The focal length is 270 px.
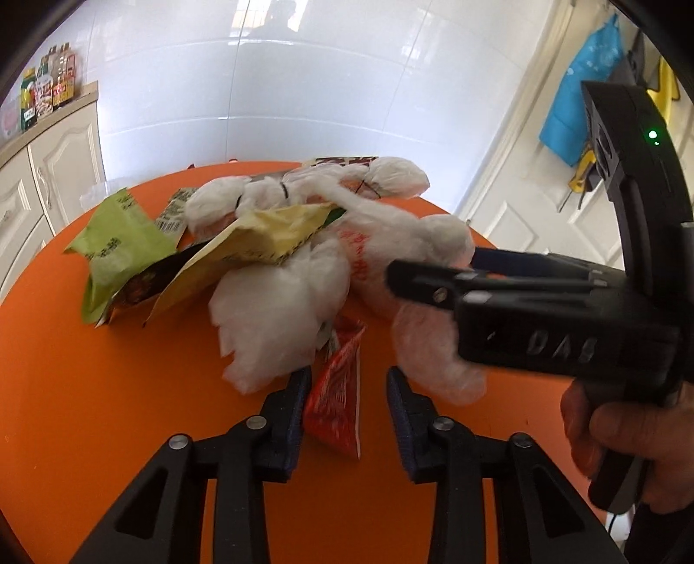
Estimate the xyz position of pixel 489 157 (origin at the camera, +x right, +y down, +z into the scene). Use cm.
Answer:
(70.1, -71.0, 112.7)

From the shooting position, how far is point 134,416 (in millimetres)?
122

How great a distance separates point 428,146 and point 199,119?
3.095 feet

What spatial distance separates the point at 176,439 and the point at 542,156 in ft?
4.392

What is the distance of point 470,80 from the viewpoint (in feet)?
2.597

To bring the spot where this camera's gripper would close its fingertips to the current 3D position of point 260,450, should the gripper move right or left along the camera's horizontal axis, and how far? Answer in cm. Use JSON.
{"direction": "left", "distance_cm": 2.6}

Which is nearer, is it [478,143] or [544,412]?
[544,412]

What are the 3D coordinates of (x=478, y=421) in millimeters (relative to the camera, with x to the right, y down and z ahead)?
(99, 95, 181)

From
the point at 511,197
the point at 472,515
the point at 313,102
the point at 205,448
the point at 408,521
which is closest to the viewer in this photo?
the point at 472,515

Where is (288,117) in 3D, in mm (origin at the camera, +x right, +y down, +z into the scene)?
(-219, -649, 815)

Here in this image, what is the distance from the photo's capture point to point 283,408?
0.088 meters

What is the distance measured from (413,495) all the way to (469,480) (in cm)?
12.0

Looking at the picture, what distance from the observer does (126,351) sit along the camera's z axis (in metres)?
0.144

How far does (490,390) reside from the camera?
202 millimetres

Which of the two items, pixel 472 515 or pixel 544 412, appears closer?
pixel 472 515

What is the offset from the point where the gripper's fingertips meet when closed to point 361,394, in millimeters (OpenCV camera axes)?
(8, 28, 42)

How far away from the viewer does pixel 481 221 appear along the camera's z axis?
1.272m

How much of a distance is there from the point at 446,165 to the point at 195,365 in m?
1.334

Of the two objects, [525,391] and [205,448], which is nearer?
[205,448]

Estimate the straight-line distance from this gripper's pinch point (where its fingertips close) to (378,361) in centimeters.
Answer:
6.7

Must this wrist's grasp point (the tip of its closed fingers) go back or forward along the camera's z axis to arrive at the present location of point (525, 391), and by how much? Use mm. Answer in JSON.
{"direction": "forward", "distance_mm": 79}

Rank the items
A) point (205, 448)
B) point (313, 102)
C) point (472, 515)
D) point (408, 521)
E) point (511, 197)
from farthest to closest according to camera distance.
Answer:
point (511, 197), point (313, 102), point (408, 521), point (205, 448), point (472, 515)

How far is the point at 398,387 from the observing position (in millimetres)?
101

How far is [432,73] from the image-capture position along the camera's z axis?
2.497 ft

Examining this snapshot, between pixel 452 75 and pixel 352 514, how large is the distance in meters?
1.276

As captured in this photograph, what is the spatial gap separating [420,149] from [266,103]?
67.6 cm

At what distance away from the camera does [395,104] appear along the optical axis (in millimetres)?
862
